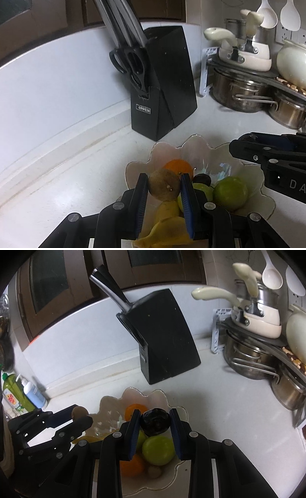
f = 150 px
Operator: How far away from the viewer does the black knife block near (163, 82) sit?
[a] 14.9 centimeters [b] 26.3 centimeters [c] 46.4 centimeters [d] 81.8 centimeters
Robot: [b] 26.3 centimeters
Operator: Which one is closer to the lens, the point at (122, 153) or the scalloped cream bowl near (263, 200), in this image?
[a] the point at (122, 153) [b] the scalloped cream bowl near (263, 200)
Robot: [b] the scalloped cream bowl near (263, 200)
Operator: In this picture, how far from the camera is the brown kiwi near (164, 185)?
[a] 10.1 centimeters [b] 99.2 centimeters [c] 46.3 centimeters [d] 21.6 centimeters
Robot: [a] 10.1 centimeters
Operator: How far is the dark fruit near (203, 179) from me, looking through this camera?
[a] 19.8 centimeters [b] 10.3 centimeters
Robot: [a] 19.8 centimeters
